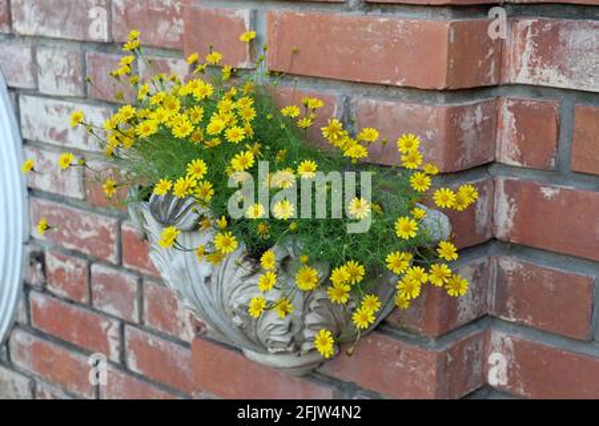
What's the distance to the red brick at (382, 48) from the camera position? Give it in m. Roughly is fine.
1.33 meters

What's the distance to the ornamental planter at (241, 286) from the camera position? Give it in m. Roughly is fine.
1.36 meters

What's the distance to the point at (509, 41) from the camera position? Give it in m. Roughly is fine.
1.35 meters

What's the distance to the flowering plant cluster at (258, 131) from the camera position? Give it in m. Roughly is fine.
1.37 meters

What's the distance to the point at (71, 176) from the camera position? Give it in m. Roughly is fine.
1.76 meters

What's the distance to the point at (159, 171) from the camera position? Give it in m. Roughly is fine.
1.38 meters

